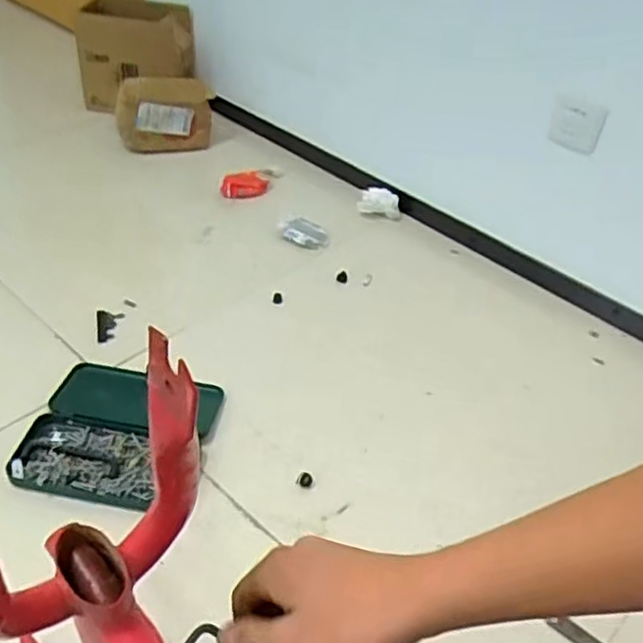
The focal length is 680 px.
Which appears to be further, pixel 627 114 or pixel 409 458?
pixel 627 114

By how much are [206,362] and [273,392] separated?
0.12 m

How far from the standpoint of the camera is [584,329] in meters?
1.28

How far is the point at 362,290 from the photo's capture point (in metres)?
1.33

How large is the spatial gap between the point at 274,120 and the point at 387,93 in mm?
488

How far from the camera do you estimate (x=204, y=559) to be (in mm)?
837

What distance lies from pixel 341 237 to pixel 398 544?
698mm

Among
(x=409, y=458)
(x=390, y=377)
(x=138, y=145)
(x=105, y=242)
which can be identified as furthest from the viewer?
(x=138, y=145)

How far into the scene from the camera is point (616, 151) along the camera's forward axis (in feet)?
4.31

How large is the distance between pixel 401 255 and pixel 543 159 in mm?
330

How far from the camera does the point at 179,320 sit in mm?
1206

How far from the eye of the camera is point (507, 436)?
1.10 m

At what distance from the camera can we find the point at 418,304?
1325 mm

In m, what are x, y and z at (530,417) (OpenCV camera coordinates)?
(0.346, 0.158, 1.130)

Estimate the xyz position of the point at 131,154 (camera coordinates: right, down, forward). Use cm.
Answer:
(-42.8, -37.6, 153.9)

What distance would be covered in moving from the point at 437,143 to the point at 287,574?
1212 millimetres

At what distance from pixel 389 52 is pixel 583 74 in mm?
324

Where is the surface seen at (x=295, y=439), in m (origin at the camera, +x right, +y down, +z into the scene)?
(-0.040, 0.180, 1.038)

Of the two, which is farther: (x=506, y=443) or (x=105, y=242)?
(x=105, y=242)

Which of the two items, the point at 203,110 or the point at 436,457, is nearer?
the point at 436,457

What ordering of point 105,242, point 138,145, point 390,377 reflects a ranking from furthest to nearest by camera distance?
point 138,145
point 105,242
point 390,377

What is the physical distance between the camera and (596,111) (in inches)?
45.91

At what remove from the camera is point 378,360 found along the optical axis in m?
1.20
